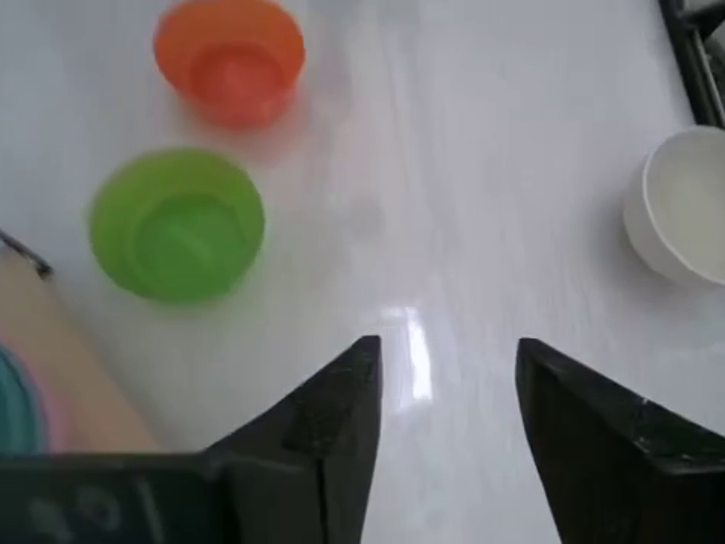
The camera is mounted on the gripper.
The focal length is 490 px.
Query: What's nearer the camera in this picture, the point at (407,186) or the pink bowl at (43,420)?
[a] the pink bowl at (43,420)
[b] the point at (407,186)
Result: a
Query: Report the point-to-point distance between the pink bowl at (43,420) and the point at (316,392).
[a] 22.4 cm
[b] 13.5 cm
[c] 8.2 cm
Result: a
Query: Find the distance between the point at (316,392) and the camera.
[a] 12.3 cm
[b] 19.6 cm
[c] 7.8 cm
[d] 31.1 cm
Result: c
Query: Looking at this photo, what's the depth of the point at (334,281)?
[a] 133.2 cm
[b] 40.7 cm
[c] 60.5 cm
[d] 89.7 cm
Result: b
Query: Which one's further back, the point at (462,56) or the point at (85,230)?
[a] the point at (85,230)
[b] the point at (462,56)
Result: b
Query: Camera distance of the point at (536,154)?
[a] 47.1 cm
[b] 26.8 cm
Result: a
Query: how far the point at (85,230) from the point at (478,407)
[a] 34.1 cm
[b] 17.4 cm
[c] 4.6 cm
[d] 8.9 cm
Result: a
